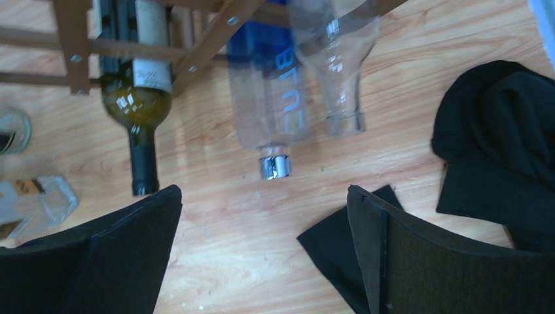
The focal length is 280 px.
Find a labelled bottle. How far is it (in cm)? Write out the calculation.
Pixel: (266, 76)
Opposite edges: (233, 104), (304, 94)
Apparent size = √((304 − 233)² + (104 − 94)²) = 72 px
Physical size ≈ 7.8 cm
Distance = focal length × physical size ÷ apparent size = 280 × 7.8 ÷ 72 = 30.3 cm
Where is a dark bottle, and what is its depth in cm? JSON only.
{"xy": [135, 80], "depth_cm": 29.3}
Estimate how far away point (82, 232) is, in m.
0.08
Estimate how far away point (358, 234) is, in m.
0.13
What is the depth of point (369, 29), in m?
0.20
